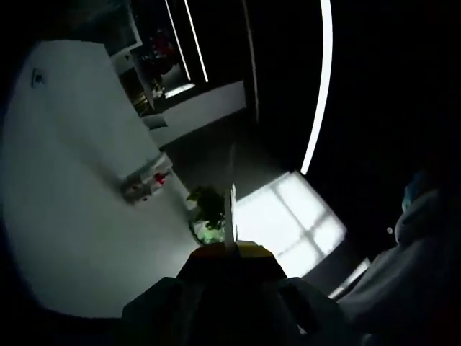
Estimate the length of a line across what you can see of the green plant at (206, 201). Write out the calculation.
Actual size ≈ 32.0 cm
Opposite edges: (206, 186), (206, 226)
Size in pixels = 226 - 186 = 40 px
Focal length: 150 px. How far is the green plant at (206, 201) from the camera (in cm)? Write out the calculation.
Distance from the camera = focal length × actual size / size in pixels = 150 × 32.0 / 40 = 120.0 cm
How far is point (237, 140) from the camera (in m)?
3.706
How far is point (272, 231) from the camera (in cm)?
242.8
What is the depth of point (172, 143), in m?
3.504
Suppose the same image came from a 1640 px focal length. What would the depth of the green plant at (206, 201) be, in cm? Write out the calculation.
Distance from the camera = focal length × actual size / size in pixels = 1640 × 32.0 / 40 = 1312.0 cm
